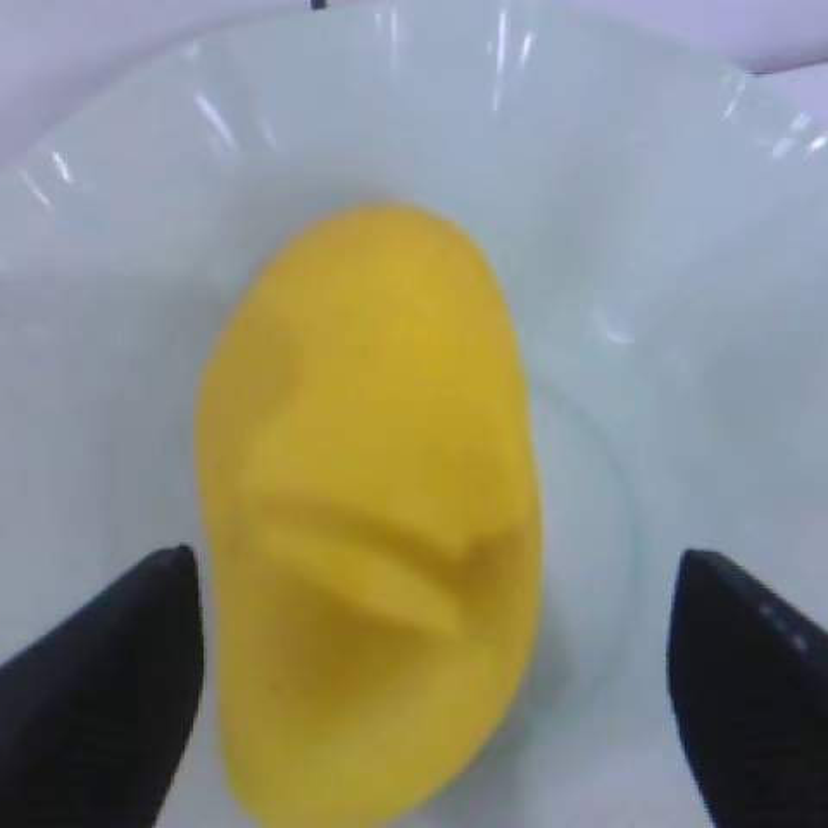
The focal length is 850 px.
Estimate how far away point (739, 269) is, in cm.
17.3
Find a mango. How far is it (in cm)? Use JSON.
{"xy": [366, 466], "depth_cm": 13.5}
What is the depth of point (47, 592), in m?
0.16
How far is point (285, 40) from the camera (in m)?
0.17
